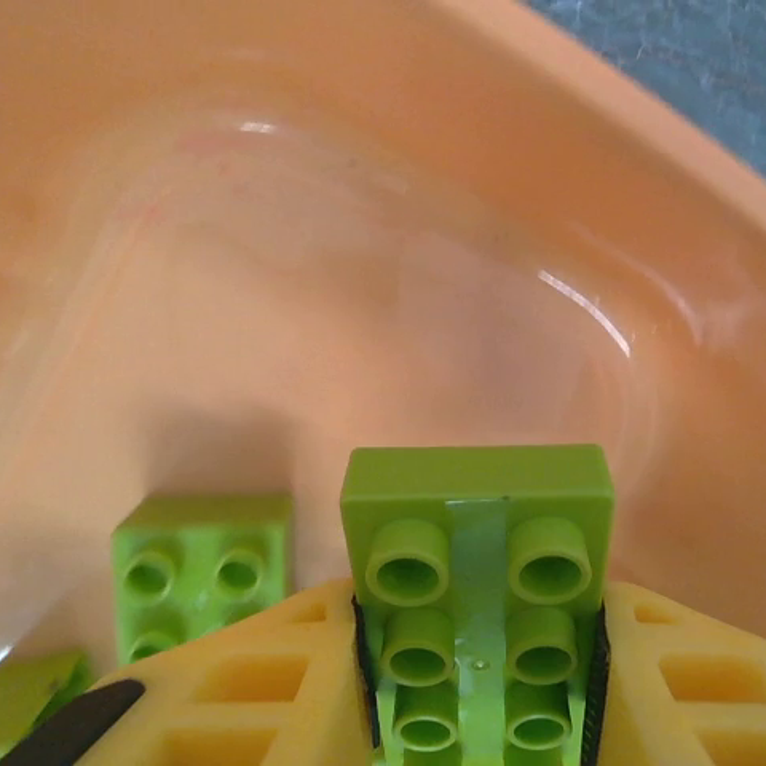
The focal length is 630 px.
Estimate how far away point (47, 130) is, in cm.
10.1
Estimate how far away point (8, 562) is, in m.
0.130
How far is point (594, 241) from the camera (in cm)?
12.3
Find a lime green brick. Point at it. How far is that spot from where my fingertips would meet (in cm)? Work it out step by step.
Where the fingertips would meet: at (480, 616), depth ~ 9.4 cm
Lime green brick: at (198, 562), depth ~ 11.9 cm
Forward = object depth - fingertip depth = 11.9 - 9.4 = 2.5 cm
Right of the fingertips ~ -5.3 cm
Down from the fingertips ~ -0.1 cm
Distance = sqrt(forward**2 + right**2 + down**2) = sqrt(2.5**2 + (-5.3)**2 + (-0.1)**2) = 5.9 cm
